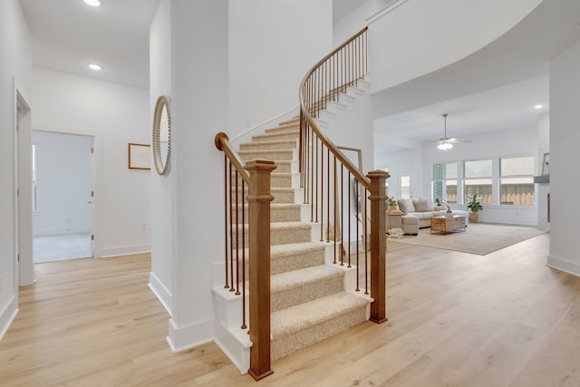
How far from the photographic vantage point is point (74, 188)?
7656 mm

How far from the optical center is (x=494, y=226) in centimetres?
883

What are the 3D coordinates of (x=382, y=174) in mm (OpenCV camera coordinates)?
(707, -145, 2191)

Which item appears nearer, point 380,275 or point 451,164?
point 380,275

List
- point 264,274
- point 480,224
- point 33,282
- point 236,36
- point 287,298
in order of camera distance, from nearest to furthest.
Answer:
point 264,274 < point 287,298 < point 33,282 < point 236,36 < point 480,224

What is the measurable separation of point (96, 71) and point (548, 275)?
669 centimetres

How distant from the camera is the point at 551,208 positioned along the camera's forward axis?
383cm

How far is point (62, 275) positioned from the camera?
356 cm

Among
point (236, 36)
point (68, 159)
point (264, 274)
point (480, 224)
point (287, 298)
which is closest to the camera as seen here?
point (264, 274)

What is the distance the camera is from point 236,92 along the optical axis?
4816 millimetres

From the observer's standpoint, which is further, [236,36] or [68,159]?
[68,159]

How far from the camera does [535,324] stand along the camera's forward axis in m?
2.19

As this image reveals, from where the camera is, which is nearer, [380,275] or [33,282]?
[380,275]

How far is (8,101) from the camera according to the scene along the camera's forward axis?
2.49 metres

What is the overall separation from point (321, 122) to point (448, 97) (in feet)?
8.26

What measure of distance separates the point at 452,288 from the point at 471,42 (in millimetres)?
3100

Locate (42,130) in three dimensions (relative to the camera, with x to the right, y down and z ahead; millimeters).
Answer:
(-3637, -918, 4227)

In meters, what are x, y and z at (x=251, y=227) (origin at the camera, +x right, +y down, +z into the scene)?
(-0.22, 0.19, 1.61)

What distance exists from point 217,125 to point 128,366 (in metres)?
1.59

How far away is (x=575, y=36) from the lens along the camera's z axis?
333 centimetres

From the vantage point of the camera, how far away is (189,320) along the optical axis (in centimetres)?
192

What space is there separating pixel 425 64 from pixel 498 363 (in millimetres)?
3995

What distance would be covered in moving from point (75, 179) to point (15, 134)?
598cm
